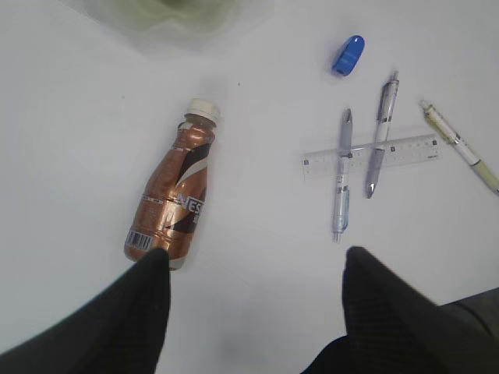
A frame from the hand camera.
**Question:** What is the forward (approach-axis) distance from the jaw tips to the coffee at (175, 195), in mm?
**Answer:** 213

**Question:** Tell me how far into the scene the blue pencil sharpener at (347, 56) sits, measured from the camera. Answer in mm.
**Answer:** 408

**Question:** What's the planar correction from the current tool axis to the blue pencil sharpener at (347, 56), in mm? Count right and up as positive.
**Answer:** [98, 44]

**Question:** Is the ruler at (406, 151) located on the left relative to the gripper in this image? (yes/no)
**Answer:** no

**Question:** Where does the coffee at (175, 195) sit laterally compared with the fingertips, in mm? Use signs: + is right.
**Answer:** -71

**Question:** How far forward until the jaws are level with the ruler at (406, 151), in mm?
**Answer:** 311

